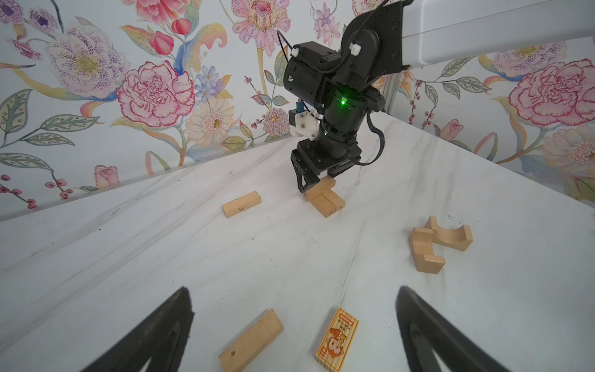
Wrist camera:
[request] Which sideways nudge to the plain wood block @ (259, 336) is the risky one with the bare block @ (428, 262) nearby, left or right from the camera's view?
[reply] Right.
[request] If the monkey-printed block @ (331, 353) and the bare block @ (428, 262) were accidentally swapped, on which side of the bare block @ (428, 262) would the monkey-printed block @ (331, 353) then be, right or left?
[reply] Right.
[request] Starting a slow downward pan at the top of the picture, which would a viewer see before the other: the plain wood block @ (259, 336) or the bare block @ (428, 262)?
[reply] The bare block.
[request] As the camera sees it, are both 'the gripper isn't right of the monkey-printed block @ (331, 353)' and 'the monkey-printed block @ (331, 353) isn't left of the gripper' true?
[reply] Yes.
